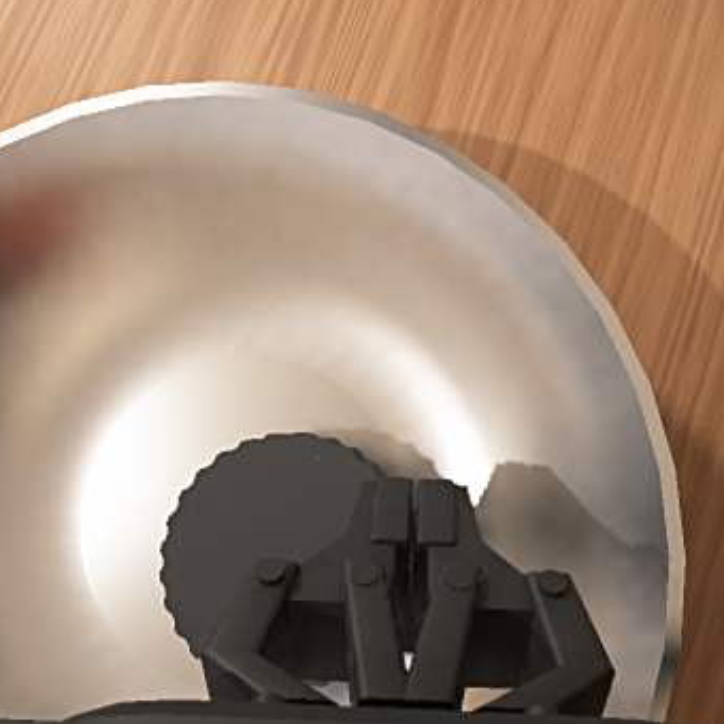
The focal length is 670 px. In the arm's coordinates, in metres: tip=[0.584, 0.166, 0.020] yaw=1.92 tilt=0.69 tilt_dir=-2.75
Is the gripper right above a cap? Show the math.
Cap: at (254, 520)
Spot straight below the gripper: (418, 506)
Gap right in the image ~ -0.036 m
Gap up in the image ~ -0.003 m
Image right, in the arm's axes = (cos(yaw), sin(yaw)) = (cos(1.92), sin(1.92)) = (-0.342, 0.940)
Image up, in the arm's axes = (-sin(yaw), cos(yaw)) = (-0.940, -0.342)
Move = gap right * image right + gap up * image up = -0.036 * (-0.342, 0.940) + (-0.003) * (-0.940, -0.342) = (0.015, -0.033) m
Target = tip + move = (0.584, 0.166) + (0.015, -0.033) = (0.599, 0.133) m
Distance to move = sqrt(0.015**2 + (-0.033)**2) = 0.036 m
Lined up (within 0.02 m)? 0.036 >= 0.02, so no
